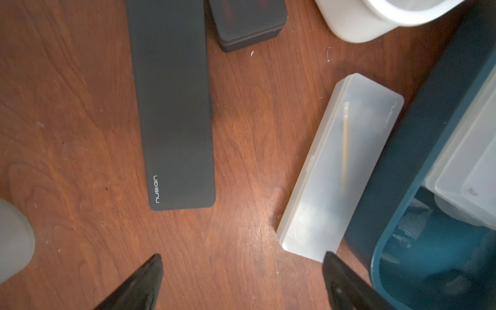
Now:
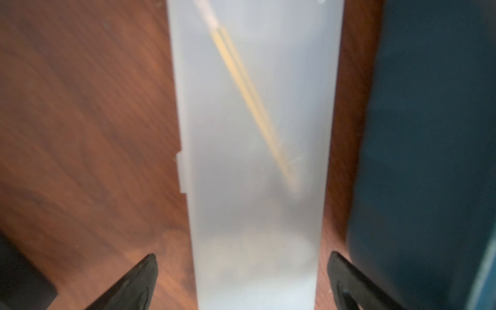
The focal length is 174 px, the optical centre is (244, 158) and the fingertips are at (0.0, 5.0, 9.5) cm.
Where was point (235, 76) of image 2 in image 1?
[344, 144]
